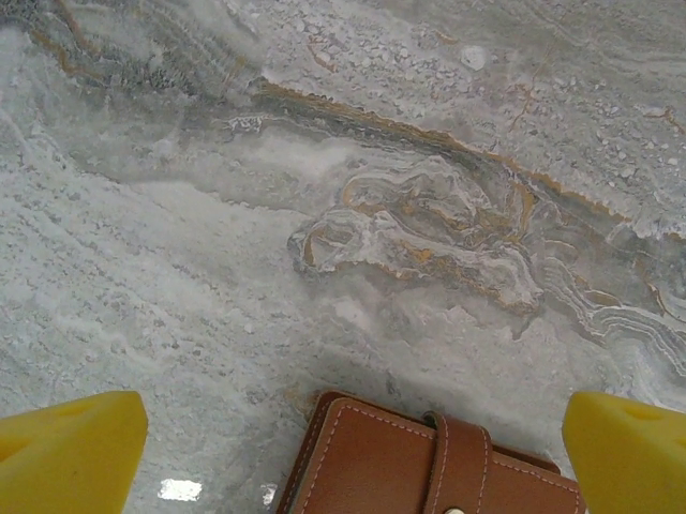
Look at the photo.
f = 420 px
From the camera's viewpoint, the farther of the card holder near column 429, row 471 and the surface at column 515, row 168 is the surface at column 515, row 168.
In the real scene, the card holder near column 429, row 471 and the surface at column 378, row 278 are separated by 71 mm, point to point.
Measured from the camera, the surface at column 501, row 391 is 172 mm away.
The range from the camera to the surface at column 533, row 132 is 175 mm.
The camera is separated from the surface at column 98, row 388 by 153 mm.
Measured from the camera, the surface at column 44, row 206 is 151 mm away.
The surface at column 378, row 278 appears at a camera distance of 166 mm.
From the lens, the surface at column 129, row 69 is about 155 mm away.
